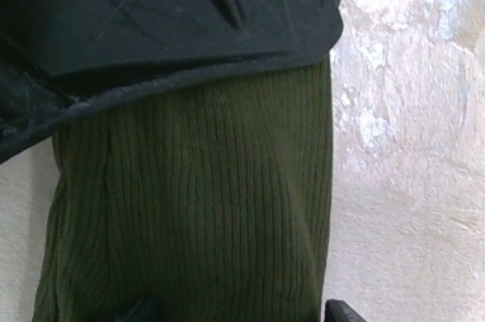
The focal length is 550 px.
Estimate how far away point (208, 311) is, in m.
0.135
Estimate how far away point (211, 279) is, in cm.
13.3
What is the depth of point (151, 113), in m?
0.122
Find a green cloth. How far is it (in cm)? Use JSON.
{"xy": [189, 213], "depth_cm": 12.7}
